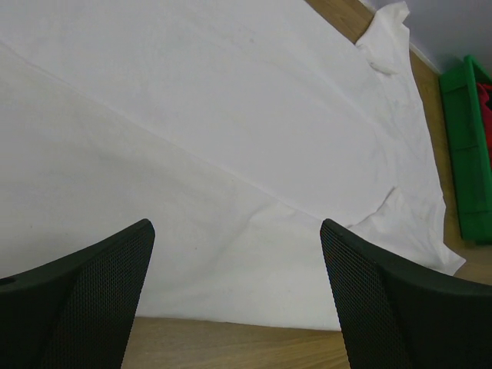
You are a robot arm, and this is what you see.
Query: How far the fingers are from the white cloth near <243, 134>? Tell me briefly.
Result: Around 0.145 m to the white cloth near <243, 134>.
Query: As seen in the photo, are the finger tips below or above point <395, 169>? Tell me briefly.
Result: The finger tips appear below point <395, 169> in the photo.
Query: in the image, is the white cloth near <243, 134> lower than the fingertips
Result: No.
